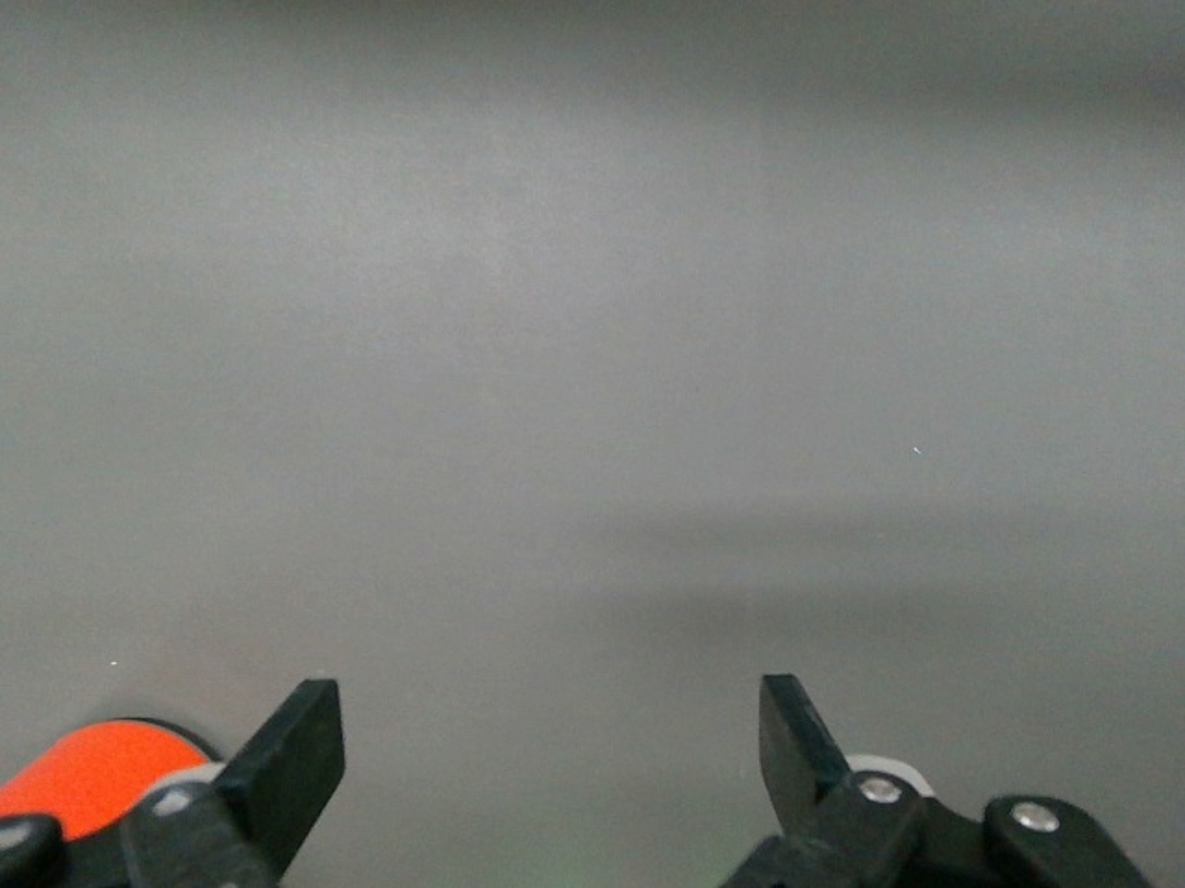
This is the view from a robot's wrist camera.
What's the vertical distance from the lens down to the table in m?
0.592 meters
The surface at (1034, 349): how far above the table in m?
0.000 meters
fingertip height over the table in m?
0.440 meters
